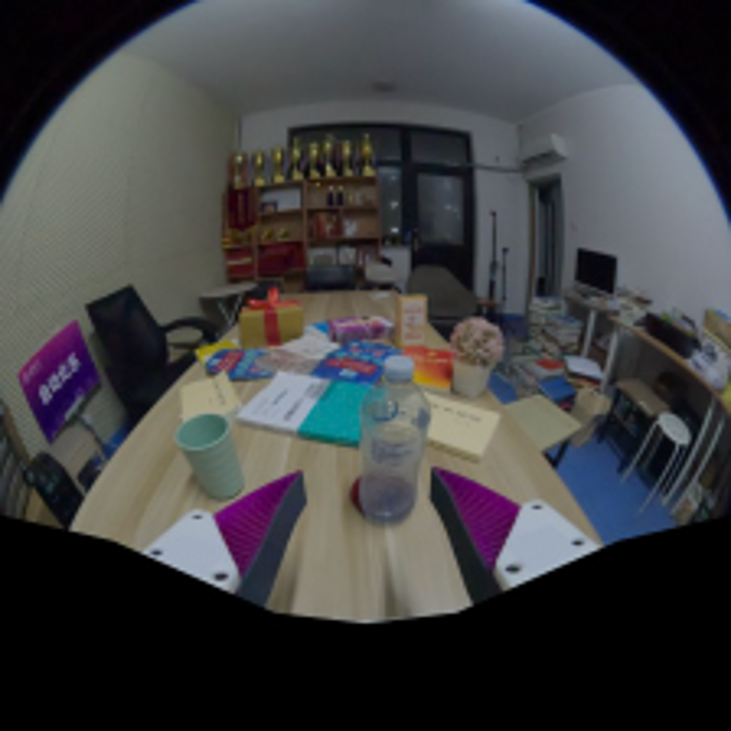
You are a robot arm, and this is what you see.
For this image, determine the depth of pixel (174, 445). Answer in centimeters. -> approx. 43.3 centimeters
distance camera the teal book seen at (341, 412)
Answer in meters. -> approx. 0.532 meters
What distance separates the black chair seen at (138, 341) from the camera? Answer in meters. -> approx. 1.252 meters
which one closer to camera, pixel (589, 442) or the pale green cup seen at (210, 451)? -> the pale green cup seen at (210, 451)
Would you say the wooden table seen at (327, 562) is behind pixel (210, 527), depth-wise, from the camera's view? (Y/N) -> Y
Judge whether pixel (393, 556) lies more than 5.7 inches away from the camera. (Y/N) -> Y
